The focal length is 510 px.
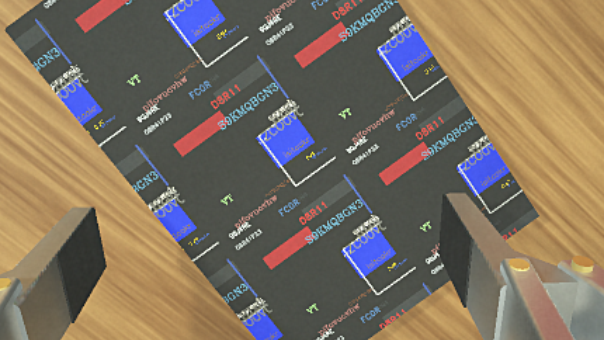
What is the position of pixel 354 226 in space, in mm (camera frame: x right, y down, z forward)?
(20, 21, 194)

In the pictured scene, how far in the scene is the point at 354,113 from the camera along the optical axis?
0.186 metres

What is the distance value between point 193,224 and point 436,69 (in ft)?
0.348

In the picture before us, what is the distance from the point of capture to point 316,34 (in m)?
0.179

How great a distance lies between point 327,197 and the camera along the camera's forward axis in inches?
7.51

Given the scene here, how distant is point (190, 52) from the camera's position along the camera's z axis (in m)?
0.177

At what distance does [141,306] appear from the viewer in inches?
8.43

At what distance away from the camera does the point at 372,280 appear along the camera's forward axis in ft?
0.651

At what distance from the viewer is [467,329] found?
0.746 ft

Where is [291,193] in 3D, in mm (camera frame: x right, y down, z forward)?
(-4, 8, 189)

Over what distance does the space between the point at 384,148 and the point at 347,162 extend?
1.5 cm

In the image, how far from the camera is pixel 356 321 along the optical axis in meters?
0.201
